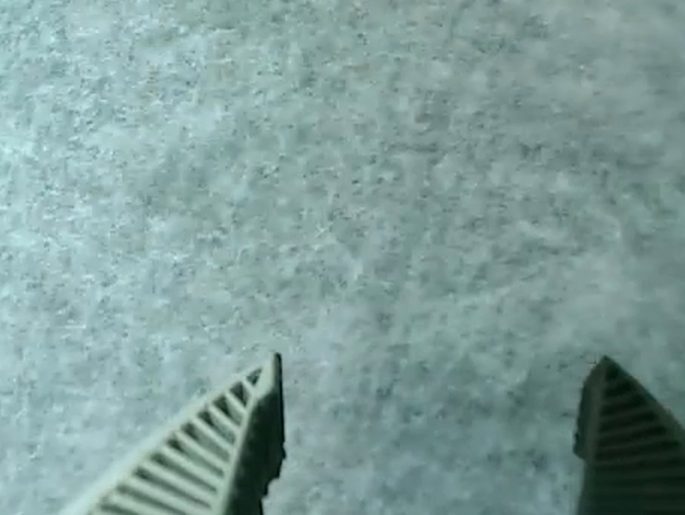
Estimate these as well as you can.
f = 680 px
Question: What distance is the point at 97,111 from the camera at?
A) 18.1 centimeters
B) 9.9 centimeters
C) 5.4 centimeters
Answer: A

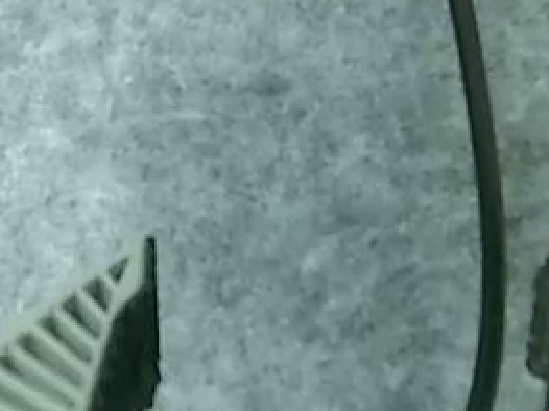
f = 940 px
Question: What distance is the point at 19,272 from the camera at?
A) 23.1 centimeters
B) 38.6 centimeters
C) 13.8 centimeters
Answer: C

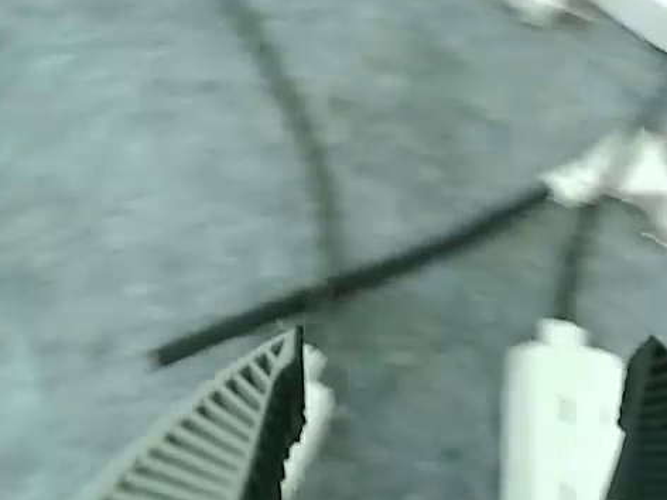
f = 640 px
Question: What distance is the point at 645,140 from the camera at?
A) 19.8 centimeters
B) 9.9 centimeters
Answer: A

